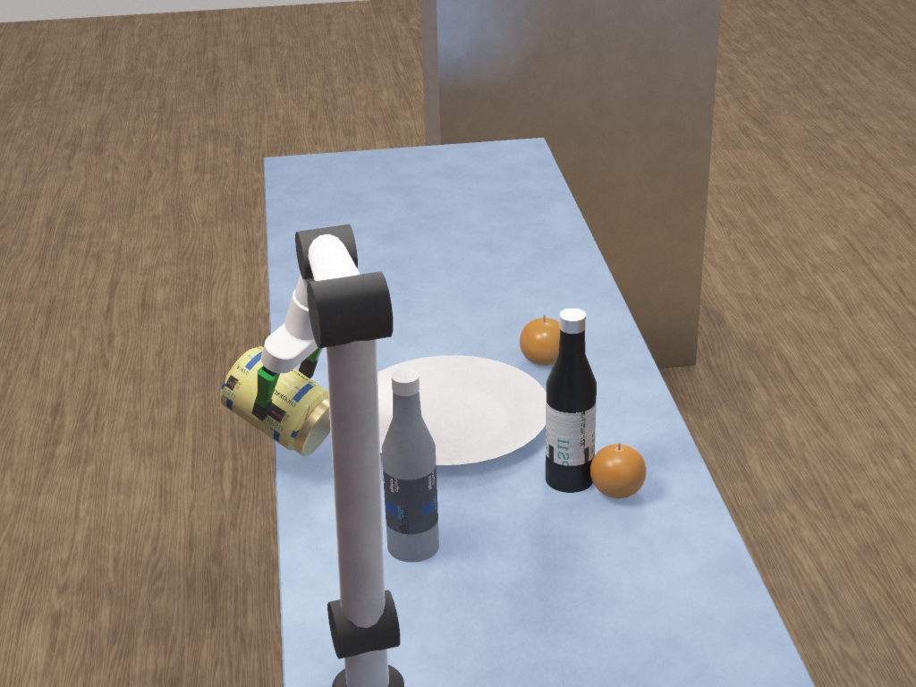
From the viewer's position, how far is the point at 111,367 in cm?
341.4

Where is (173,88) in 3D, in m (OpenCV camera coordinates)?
(-1.008, -0.904, 5.087)

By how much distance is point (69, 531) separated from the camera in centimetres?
285.9

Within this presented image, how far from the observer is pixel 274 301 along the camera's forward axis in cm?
219.5

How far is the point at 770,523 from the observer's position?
2.831 meters

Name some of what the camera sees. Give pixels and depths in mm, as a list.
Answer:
- bottle [410,475]: 1579 mm

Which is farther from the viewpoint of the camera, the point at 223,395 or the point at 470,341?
the point at 470,341

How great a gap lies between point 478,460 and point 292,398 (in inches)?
9.57

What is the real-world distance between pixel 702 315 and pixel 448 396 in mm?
1750

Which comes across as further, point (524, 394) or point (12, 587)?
point (12, 587)

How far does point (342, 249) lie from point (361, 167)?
120.4cm

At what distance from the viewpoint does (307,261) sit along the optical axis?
1572mm

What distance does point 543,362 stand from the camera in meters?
1.988

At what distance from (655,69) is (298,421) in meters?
1.547

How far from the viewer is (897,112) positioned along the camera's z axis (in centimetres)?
472.7

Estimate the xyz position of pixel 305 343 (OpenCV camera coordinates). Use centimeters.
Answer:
(-17.7, -0.1, 166.7)

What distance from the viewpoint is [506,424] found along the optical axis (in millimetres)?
1875

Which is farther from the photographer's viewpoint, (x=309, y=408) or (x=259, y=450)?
(x=259, y=450)
